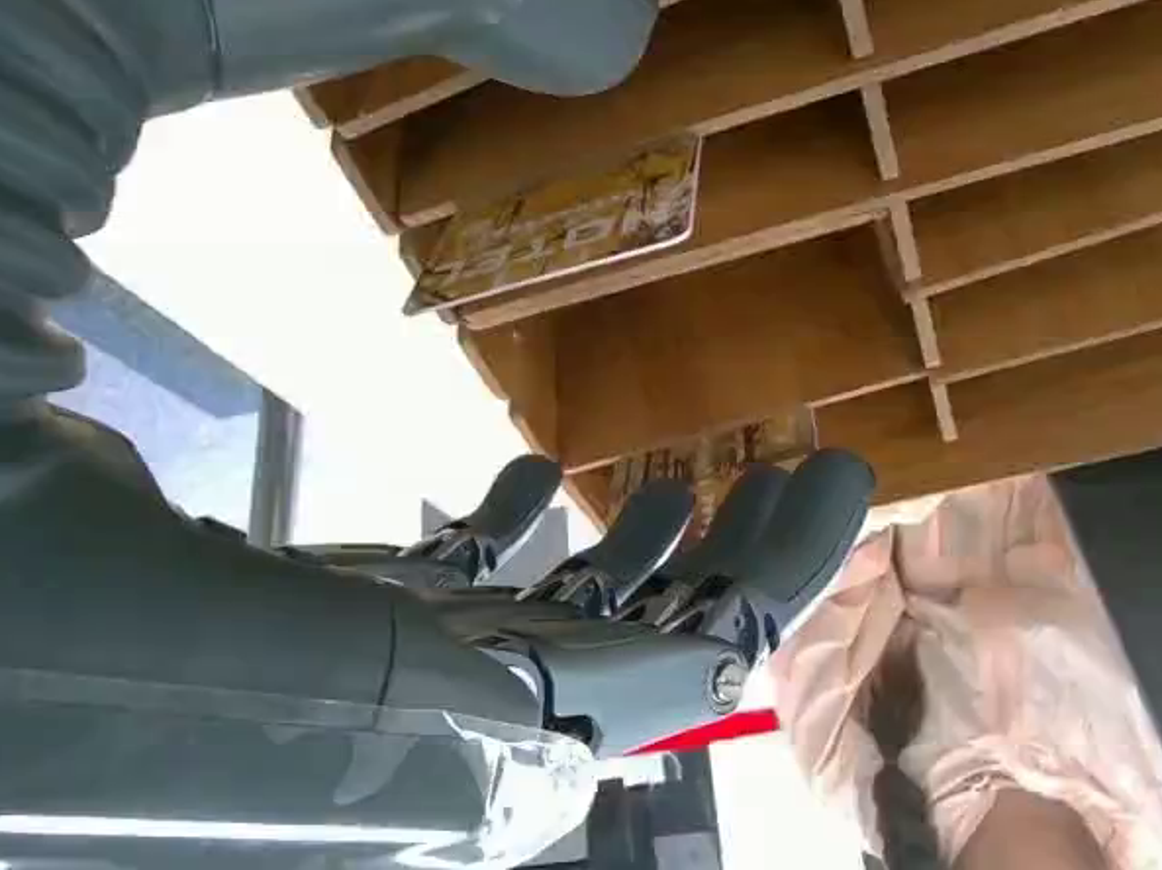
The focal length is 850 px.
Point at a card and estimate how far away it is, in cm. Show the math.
Location: (561, 228)
Edges: (416, 269), (697, 182)
Span in pixels = √((697 - 416)² + (269 - 182)²) = 294 px
Actual span ≈ 5.7 cm
Distance = focal length · actual span / span in pixels = 850 · 5.7 / 294 = 16.5 cm
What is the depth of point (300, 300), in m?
0.356
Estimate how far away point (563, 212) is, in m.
0.162
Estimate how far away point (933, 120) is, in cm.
18.0
